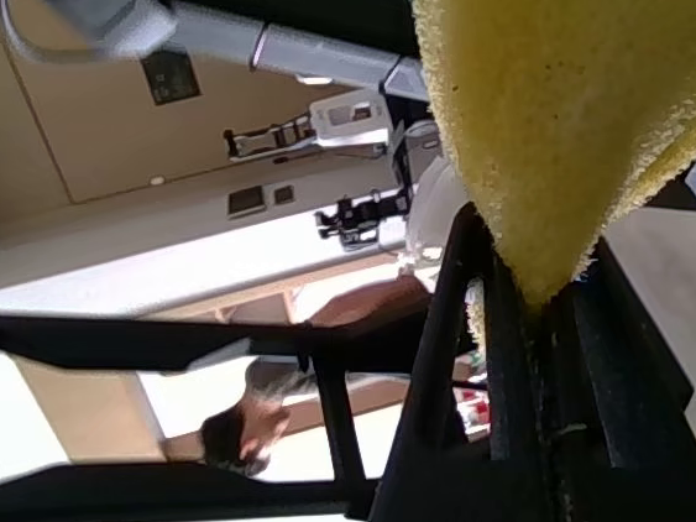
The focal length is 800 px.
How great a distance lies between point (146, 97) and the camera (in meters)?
3.849

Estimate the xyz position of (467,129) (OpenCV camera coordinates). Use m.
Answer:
(0.015, -0.017, 0.098)

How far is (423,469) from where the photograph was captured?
0.294 feet

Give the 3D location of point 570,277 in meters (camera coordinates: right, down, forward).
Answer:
(0.031, 0.002, 0.108)

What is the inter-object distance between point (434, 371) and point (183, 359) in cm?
24.7

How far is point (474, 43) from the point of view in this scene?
0.296 feet

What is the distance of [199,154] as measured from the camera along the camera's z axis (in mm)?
4050

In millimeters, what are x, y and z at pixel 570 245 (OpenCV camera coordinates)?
(30, -2, 103)

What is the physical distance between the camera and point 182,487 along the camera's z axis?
285mm

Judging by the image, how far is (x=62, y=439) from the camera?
364.5 cm

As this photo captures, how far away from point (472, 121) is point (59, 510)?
229mm

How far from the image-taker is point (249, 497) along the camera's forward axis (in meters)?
0.292

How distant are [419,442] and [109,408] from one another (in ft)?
12.340

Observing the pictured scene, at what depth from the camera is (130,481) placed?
0.283 meters

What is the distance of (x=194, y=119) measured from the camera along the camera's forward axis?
3955 mm
